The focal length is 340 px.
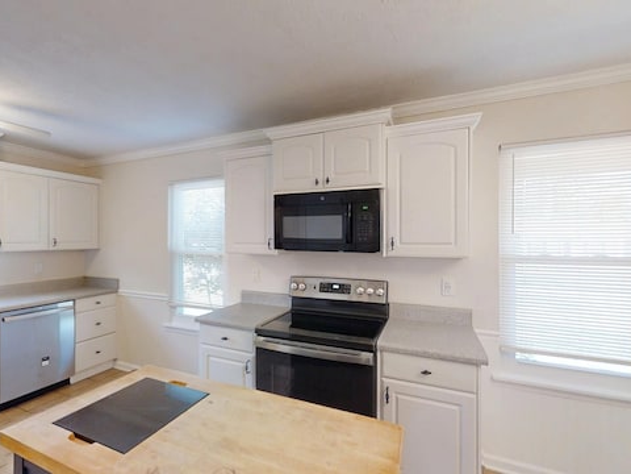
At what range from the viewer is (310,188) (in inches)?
93.6

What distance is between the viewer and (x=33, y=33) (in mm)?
1426

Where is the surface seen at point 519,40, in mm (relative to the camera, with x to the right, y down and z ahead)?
(968, -943, 1726)

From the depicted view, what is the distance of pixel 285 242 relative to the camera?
2.46 meters

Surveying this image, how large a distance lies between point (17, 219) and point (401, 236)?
3474mm

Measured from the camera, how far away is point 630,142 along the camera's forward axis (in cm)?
211

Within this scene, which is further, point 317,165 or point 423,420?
point 317,165

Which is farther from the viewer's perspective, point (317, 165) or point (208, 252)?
point (208, 252)

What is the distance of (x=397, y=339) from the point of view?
2033 millimetres

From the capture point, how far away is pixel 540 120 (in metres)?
2.22

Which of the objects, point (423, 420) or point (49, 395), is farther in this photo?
point (49, 395)

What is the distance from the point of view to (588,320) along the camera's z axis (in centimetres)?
217

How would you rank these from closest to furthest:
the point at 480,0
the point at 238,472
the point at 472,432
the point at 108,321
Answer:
the point at 238,472, the point at 480,0, the point at 472,432, the point at 108,321

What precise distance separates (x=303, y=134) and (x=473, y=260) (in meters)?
1.43

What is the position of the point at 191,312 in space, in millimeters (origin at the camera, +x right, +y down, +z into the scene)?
(-1292, 779, 3367)

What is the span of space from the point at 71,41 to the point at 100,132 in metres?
1.51

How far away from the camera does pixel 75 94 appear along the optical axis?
2.05 metres

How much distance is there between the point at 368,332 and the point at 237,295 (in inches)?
52.8

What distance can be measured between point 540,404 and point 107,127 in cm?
372

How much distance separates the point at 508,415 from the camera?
7.45 ft

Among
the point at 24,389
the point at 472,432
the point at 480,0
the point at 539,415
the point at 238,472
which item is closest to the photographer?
the point at 238,472

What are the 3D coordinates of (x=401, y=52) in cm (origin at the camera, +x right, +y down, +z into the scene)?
(43, -94, 177)

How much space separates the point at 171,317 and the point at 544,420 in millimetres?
3151
